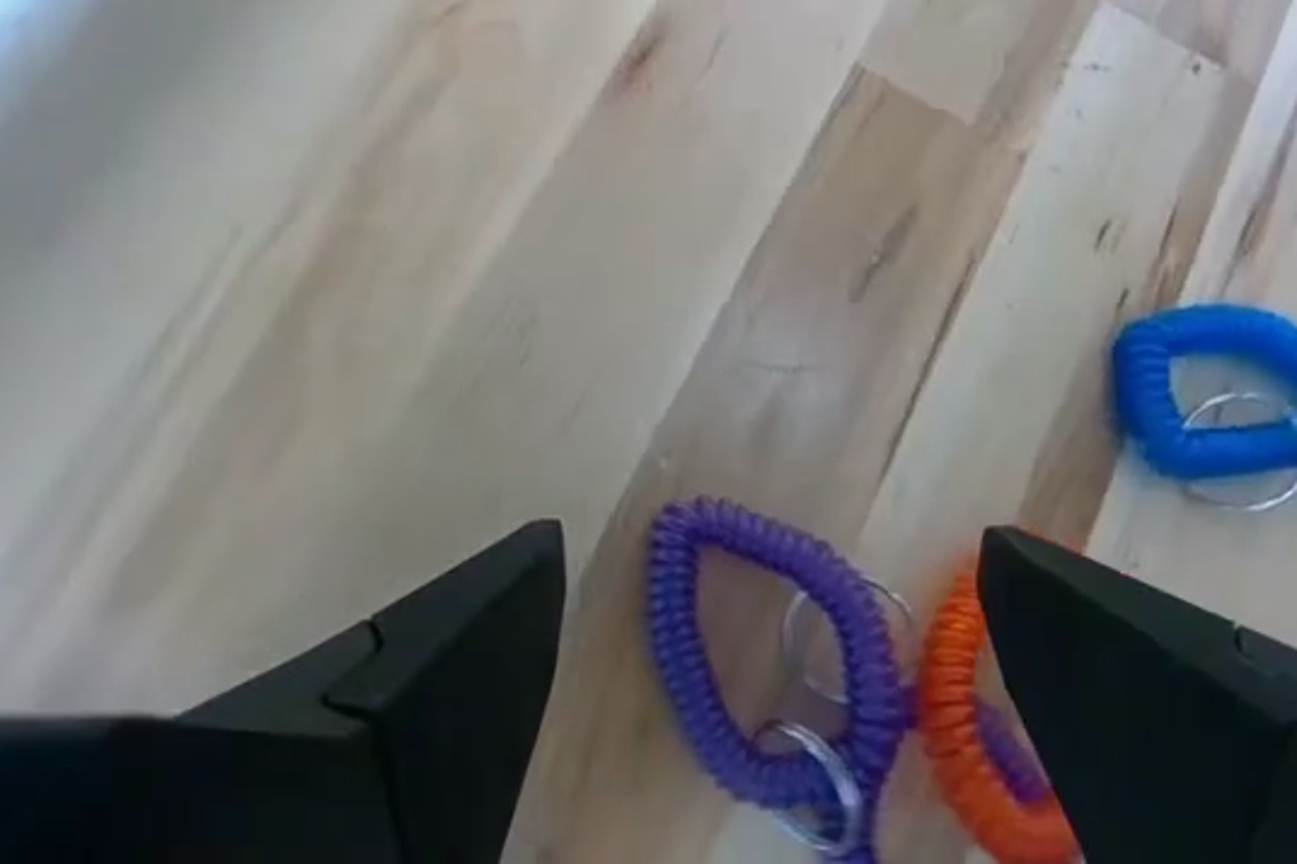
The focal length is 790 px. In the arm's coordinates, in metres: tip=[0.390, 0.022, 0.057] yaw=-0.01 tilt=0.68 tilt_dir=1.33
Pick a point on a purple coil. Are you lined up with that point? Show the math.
Purple coil: at (773, 780)
Where the gripper would land, going straight down: (715, 600)
Offset right in the image ≈ 0.008 m
Offset up in the image ≈ -0.031 m
Image right, in the arm's axes = (cos(yaw), sin(yaw)) = (cos(-0.01), sin(-0.01)) = (1.000, -0.010)
Image up, in the arm's axes = (-sin(yaw), cos(yaw)) = (0.010, 1.000)
Move = offset right * image right + offset up * image up = 0.008 * (1.000, -0.010) + (-0.031) * (0.010, 1.000) = (0.008, -0.031) m
Target = tip + move = (0.390, 0.022) + (0.008, -0.031) = (0.398, -0.009) m
Length of the move = sqrt(0.008^2 + (-0.031)^2) = 0.032 m
Lined up (within 0.02 m)? 0.032 >= 0.02, so no
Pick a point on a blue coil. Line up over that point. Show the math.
Blue coil: at (1208, 330)
Where the gripper would land, going straight down: (715, 600)
Offset right in the image ≈ 0.102 m
Offset up in the image ≈ 0.056 m
Image right, in the arm's axes = (cos(yaw), sin(yaw)) = (cos(-0.01), sin(-0.01)) = (1.000, -0.010)
Image up, in the arm's axes = (-sin(yaw), cos(yaw)) = (0.010, 1.000)
Move = offset right * image right + offset up * image up = 0.102 * (1.000, -0.010) + 0.056 * (0.010, 1.000) = (0.103, 0.055) m
Target = tip + move = (0.390, 0.022) + (0.103, 0.055) = (0.493, 0.077) m
Length of the move = sqrt(0.103^2 + 0.055^2) = 0.117 m
Already lined up (within 0.02 m)? 0.117 >= 0.02, so no
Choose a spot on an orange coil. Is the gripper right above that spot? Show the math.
Orange coil: at (1015, 824)
Where the gripper would land, going straight down: (715, 600)
Offset right in the image ≈ 0.046 m
Offset up in the image ≈ -0.038 m
Image right, in the arm's axes = (cos(yaw), sin(yaw)) = (cos(-0.01), sin(-0.01)) = (1.000, -0.010)
Image up, in the arm's axes = (-sin(yaw), cos(yaw)) = (0.010, 1.000)
Move = offset right * image right + offset up * image up = 0.046 * (1.000, -0.010) + (-0.038) * (0.010, 1.000) = (0.046, -0.038) m
Target = tip + move = (0.390, 0.022) + (0.046, -0.038) = (0.436, -0.016) m
Length of the move = sqrt(0.046^2 + (-0.038)^2) = 0.060 m
Lined up (within 0.02 m)? 0.060 >= 0.02, so no
